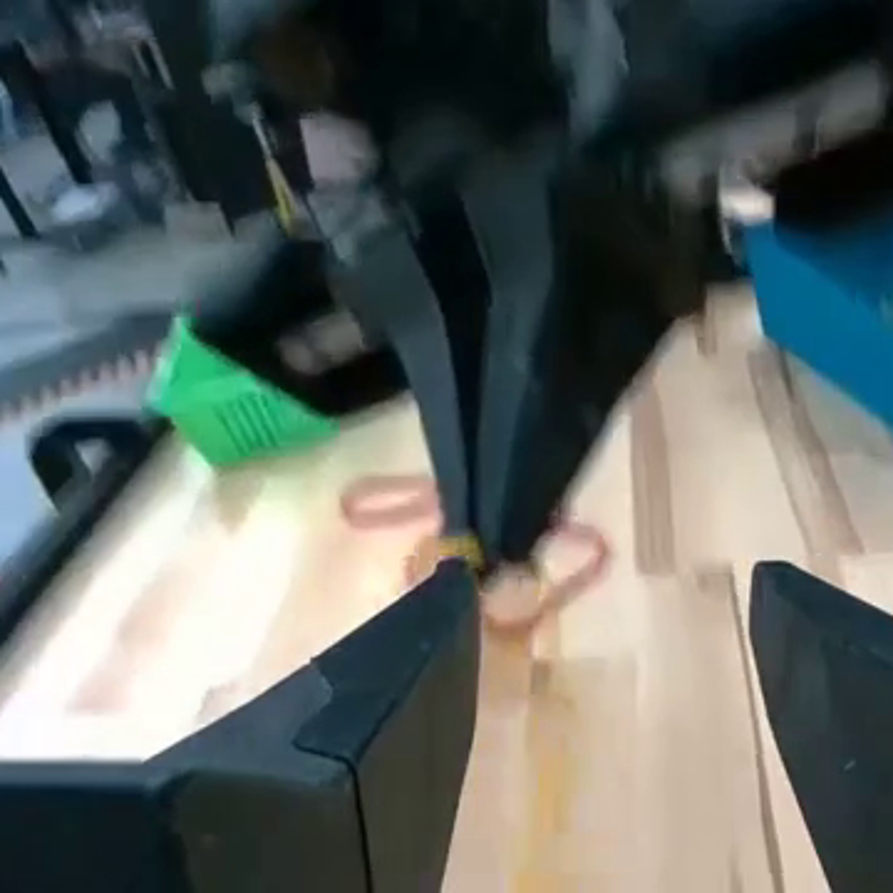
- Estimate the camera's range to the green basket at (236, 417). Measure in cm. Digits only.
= 48.2
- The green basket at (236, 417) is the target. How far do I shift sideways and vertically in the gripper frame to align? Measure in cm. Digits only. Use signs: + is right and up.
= [-19.7, -8.9]
